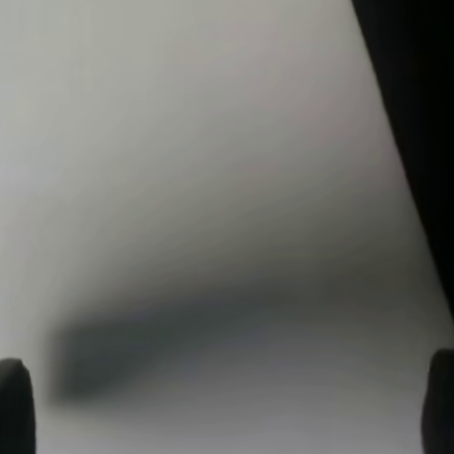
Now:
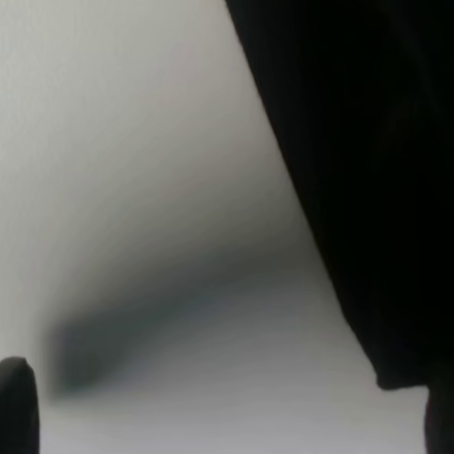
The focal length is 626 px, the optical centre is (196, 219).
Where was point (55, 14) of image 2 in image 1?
[154, 126]
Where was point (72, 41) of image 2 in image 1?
[167, 149]
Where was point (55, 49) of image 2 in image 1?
[151, 155]
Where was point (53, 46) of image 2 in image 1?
[150, 153]
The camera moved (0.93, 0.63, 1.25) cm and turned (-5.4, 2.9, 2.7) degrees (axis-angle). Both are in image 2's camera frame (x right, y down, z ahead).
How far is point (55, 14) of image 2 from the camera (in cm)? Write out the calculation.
Match in image 1: (154, 126)
Lens distortion: small
Without the rotation = (154, 126) rotated by (5.4, -2.9, -2.7) degrees = (115, 67)
Disparity in x = 115 - 55 = 60 px
Pixels from centre = 115 - 196 = -81 px
Depth = (focal length * move right - pixels from centre * move ahead) / disparity = (626 * 0.93 - (-81) * 1.25) / 60 = (582.18 - (-101.25)) / 60 = 683.43 / 60 = 11.4 cm
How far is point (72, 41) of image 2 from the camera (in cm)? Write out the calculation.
Match in image 1: (167, 149)
Lens distortion: small
Without the rotation = (167, 149) rotated by (5.4, -2.9, -2.7) degrees = (130, 90)
Disparity in x = 130 - 72 = 58 px
Pixels from centre = 130 - 196 = -66 px
Depth = (focal length * move right - pixels from centre * move ahead) / disparity = (626 * 0.93 - (-66) * 1.25) / 58 = (582.18 - (-82.5)) / 58 = 664.68 / 58 = 11.5 cm
